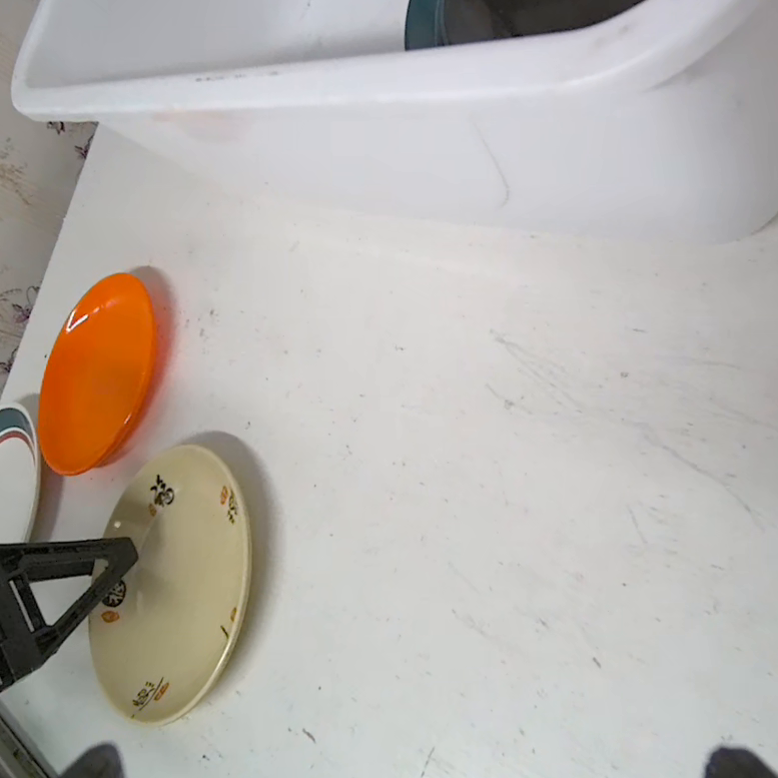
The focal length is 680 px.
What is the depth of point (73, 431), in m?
0.52
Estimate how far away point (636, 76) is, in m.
0.15
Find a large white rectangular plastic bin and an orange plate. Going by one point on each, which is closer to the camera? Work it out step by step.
Large white rectangular plastic bin: pixel (219, 16), depth ≈ 46.0 cm
Orange plate: pixel (99, 370), depth ≈ 52.9 cm
Depths: 46.0 < 52.9
Closer to the camera: large white rectangular plastic bin
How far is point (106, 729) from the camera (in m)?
0.43
